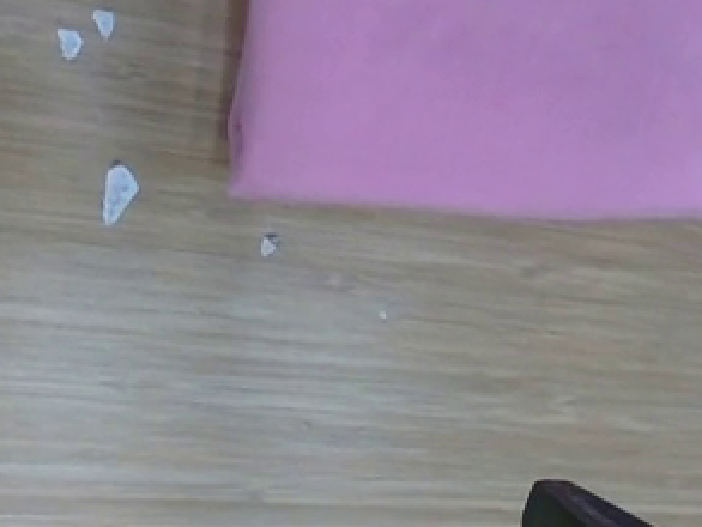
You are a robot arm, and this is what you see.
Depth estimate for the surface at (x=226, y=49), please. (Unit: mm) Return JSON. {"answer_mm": 264}
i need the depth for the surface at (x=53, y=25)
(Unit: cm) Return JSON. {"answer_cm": 24.6}
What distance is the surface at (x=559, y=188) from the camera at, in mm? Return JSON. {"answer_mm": 281}
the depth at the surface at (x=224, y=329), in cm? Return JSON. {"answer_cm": 28.2}
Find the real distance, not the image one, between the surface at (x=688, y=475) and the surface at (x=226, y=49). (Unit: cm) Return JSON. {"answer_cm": 23.8}
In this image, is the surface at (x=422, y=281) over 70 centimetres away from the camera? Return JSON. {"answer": false}
